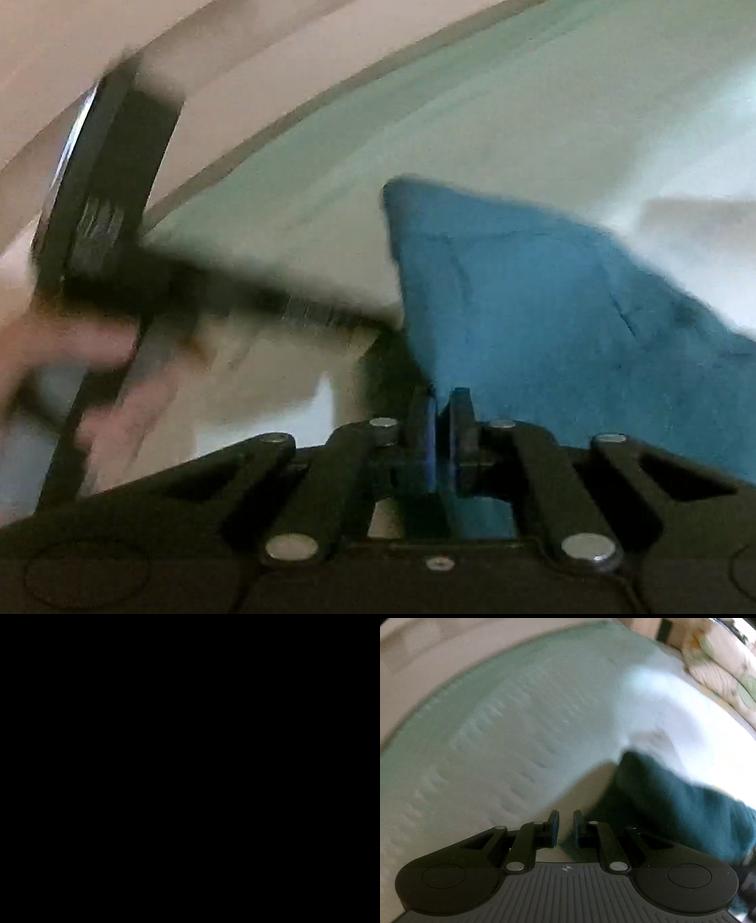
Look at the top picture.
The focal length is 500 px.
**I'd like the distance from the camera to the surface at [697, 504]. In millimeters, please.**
around 58 millimeters

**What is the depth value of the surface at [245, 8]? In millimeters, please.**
around 395 millimeters

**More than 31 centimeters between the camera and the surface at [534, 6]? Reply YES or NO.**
YES

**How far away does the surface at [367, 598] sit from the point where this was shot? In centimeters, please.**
around 5.1 centimeters

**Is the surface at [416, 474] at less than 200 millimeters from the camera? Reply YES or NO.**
YES

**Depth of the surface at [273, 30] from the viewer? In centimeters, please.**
around 42.5 centimeters

